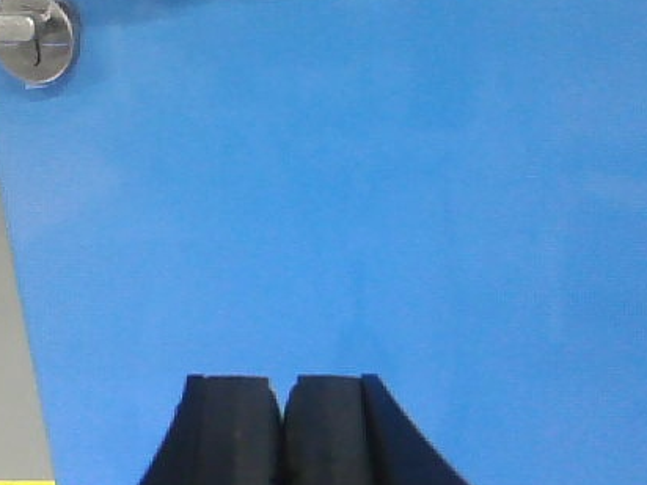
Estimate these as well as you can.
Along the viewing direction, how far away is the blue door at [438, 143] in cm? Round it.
about 44cm
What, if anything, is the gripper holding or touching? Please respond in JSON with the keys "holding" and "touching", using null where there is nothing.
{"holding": null, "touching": null}
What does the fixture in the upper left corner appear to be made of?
The fixture in the upper left corner appears to be made of metal.
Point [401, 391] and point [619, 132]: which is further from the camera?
point [401, 391]
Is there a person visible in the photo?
No, there is no person visible in the photo.
